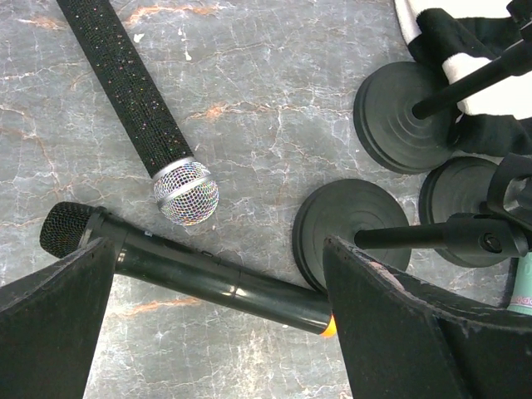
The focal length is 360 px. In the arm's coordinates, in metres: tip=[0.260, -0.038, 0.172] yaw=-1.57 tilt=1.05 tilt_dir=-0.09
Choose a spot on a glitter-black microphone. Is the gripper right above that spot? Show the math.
Glitter-black microphone: at (185, 187)
Where the gripper would land: (191, 252)
Offset right in the picture ≈ -0.007 m
Offset up in the picture ≈ 0.046 m
Picture right, in the arm's axes = (cos(yaw), sin(yaw)) = (cos(-1.57), sin(-1.57)) = (0.001, -1.000)
Picture up, in the arm's axes = (-sin(yaw), cos(yaw)) = (1.000, 0.001)
Move = offset right × picture right + offset up × picture up = -0.007 × (0.001, -1.000) + 0.046 × (1.000, 0.001) = (0.046, 0.007) m
Goal = tip + move = (0.260, -0.038) + (0.046, 0.007) = (0.306, -0.031) m
Length of the move = √(0.046² + 0.007²) = 0.047 m
Lined up (within 0.02 m)? 0.047 ≥ 0.02, so no
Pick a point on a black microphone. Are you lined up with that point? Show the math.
Black microphone: at (155, 261)
Where the gripper would land: (191, 252)
Offset right in the picture ≈ -0.027 m
Offset up in the picture ≈ -0.007 m
Picture right, in the arm's axes = (cos(yaw), sin(yaw)) = (cos(-1.57), sin(-1.57)) = (0.001, -1.000)
Picture up, in the arm's axes = (-sin(yaw), cos(yaw)) = (1.000, 0.001)
Move = offset right × picture right + offset up × picture up = -0.027 × (0.001, -1.000) + (-0.007) × (1.000, 0.001) = (-0.007, 0.027) m
Goal = tip + move = (0.260, -0.038) + (-0.007, 0.027) = (0.253, -0.011) m
Length of the move = √((-0.007)² + 0.027²) = 0.028 m
Lined up (within 0.02 m)? 0.028 ≥ 0.02, so no
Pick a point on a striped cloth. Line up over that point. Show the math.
Striped cloth: at (459, 32)
Where the gripper would land: (191, 252)
Offset right in the picture ≈ 0.254 m
Offset up in the picture ≈ 0.206 m
Picture right, in the arm's axes = (cos(yaw), sin(yaw)) = (cos(-1.57), sin(-1.57)) = (0.001, -1.000)
Picture up, in the arm's axes = (-sin(yaw), cos(yaw)) = (1.000, 0.001)
Move = offset right × picture right + offset up × picture up = 0.254 × (0.001, -1.000) + 0.206 × (1.000, 0.001) = (0.206, -0.254) m
Goal = tip + move = (0.260, -0.038) + (0.206, -0.254) = (0.466, -0.292) m
Length of the move = √(0.206² + (-0.254)²) = 0.327 m
Lined up before moving (within 0.02 m)? 0.327 ≥ 0.02, so no
